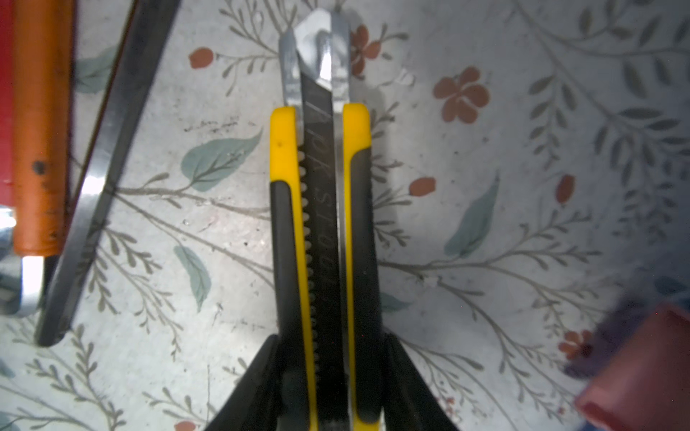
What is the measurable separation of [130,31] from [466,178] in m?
0.11

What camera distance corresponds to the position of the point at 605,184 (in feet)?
0.27

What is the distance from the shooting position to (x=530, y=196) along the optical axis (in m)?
0.09

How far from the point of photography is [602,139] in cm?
8.0

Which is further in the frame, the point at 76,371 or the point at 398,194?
the point at 76,371

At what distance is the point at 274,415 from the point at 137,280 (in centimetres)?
7.2

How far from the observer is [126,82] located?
7.5 cm

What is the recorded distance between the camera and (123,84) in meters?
0.07

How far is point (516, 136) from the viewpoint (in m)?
0.08

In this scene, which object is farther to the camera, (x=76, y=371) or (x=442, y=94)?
(x=76, y=371)

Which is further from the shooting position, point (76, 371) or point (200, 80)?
point (76, 371)

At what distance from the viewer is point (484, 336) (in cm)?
9.8

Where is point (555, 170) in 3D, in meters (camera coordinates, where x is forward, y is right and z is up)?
(0.083, 0.076, 0.013)

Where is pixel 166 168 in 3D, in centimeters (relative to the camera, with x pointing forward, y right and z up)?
(8.7, -5.9, 1.4)

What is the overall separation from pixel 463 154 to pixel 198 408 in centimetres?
15.1

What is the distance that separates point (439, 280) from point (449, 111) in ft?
0.19

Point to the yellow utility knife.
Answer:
[284, 149]

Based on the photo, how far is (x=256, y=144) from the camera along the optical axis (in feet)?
0.27
